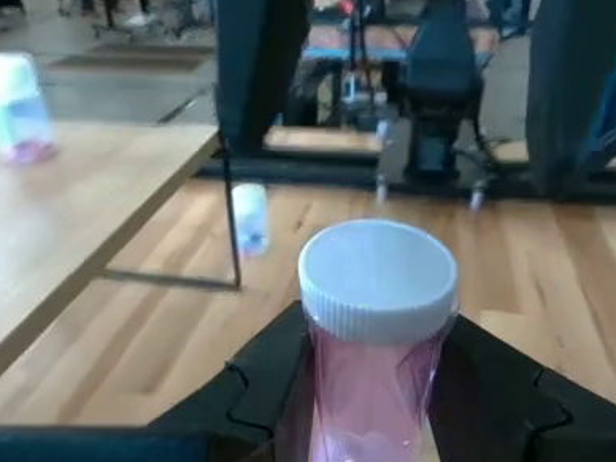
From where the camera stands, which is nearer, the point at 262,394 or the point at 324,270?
the point at 262,394

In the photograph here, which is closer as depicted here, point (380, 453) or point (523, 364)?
point (523, 364)

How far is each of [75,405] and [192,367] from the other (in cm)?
8.0

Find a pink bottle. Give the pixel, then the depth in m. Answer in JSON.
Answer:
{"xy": [370, 364], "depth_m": 0.085}

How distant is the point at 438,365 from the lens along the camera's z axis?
0.09 m

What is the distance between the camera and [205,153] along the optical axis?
36.3cm

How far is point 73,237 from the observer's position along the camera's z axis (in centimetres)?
25.8

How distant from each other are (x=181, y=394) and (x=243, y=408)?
31.6 cm

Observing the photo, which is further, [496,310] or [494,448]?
[496,310]

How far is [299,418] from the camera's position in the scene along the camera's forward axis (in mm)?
71

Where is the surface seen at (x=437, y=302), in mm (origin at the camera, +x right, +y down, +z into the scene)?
(21, 11, 81)

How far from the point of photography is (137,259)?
504 millimetres

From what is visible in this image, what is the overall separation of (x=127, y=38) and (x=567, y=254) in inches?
216.35

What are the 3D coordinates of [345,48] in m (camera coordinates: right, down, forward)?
(0.116, -0.561, 1.582)

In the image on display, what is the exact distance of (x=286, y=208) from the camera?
0.58m

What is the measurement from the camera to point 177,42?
5.14 metres

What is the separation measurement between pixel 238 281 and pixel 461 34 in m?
0.34

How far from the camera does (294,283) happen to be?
1.510ft
